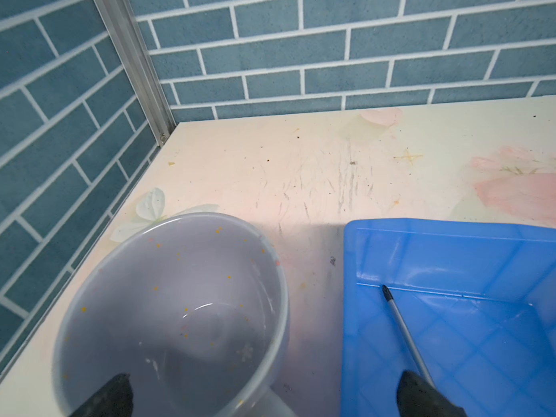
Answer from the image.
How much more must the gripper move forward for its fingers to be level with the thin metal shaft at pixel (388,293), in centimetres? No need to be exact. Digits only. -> 9
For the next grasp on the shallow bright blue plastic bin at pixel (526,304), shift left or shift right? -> right
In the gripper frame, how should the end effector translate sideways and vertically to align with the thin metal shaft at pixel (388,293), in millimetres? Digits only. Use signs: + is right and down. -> 90, 48
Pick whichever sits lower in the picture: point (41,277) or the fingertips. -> the fingertips
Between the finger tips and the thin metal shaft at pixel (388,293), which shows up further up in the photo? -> the thin metal shaft at pixel (388,293)
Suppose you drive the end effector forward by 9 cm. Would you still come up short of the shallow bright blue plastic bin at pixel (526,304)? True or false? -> false
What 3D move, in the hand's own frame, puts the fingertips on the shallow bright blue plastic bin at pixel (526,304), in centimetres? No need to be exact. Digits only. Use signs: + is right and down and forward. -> 18, 4, 7
